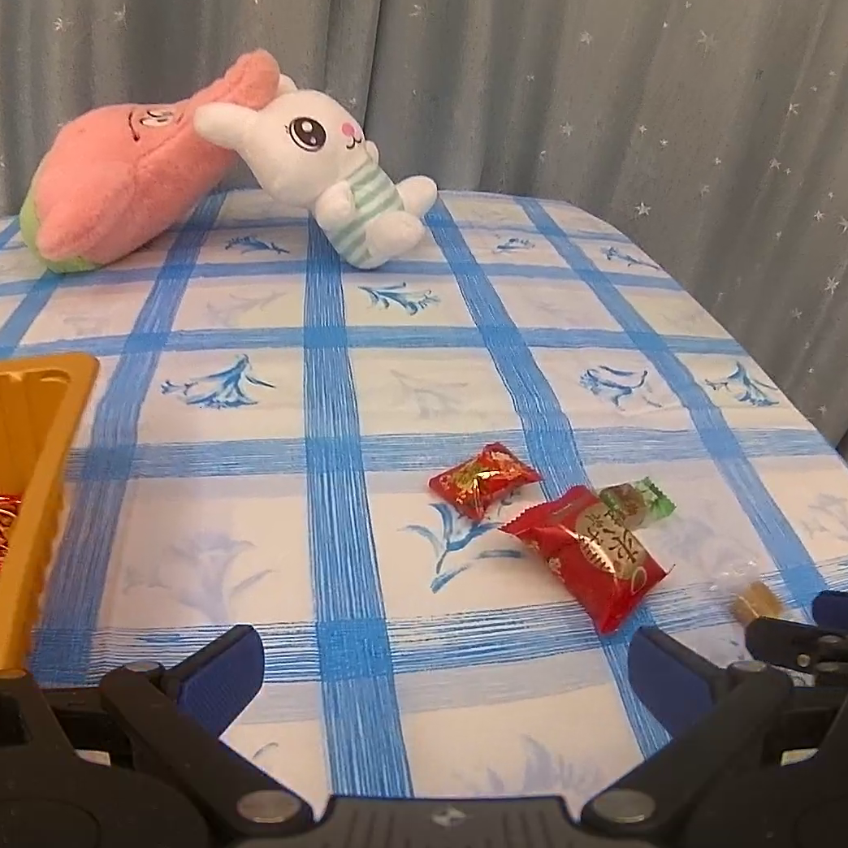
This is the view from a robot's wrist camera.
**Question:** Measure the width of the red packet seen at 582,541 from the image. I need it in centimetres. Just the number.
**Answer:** 3.6

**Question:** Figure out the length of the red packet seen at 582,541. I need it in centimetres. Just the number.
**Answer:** 6.0

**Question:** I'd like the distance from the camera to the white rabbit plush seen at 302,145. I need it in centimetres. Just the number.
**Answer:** 36.6

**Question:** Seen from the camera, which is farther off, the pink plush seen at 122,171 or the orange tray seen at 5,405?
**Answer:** pink plush

